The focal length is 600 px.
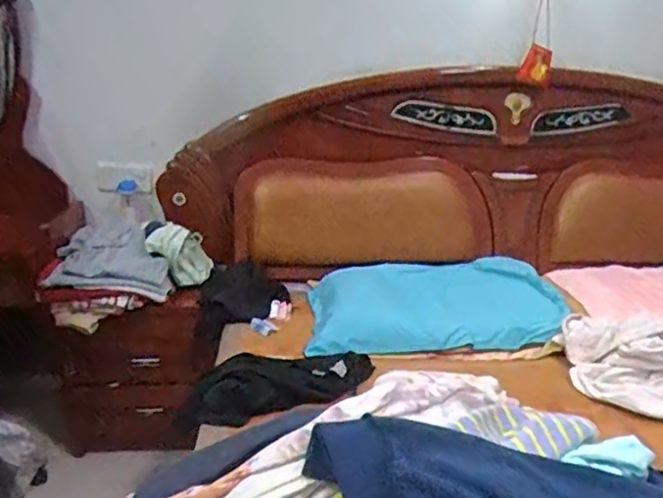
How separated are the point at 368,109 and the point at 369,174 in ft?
0.662

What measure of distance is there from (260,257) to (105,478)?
28.16 inches

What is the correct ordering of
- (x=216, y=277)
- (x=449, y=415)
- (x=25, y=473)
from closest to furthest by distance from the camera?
(x=449, y=415) < (x=25, y=473) < (x=216, y=277)

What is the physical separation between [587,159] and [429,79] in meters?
0.574

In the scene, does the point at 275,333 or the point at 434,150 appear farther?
the point at 434,150

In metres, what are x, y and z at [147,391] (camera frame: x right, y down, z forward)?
(-0.517, 0.401, 1.705)

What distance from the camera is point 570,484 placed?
0.696 meters

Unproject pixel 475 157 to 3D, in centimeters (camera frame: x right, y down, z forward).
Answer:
(46.0, -29.3, 191.1)

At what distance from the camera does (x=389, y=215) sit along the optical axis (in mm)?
1930

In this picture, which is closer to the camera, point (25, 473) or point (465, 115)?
point (25, 473)

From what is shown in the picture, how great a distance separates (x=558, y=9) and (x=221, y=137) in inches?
42.90

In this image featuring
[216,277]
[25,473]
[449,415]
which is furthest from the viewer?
[216,277]

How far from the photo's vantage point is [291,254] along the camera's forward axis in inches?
73.25

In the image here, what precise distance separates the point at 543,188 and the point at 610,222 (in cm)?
25.2

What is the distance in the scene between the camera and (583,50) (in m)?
1.880

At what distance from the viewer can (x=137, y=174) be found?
1.842 meters

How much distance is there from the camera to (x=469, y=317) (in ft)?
5.203

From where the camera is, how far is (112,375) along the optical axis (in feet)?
5.525

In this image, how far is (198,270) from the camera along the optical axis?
1.747 m

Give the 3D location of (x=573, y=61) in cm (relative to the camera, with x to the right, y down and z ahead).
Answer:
(76.7, -59.4, 188.5)

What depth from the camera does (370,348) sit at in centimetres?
150.2

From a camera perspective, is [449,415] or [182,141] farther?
[182,141]

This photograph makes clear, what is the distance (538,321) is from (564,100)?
0.739 m
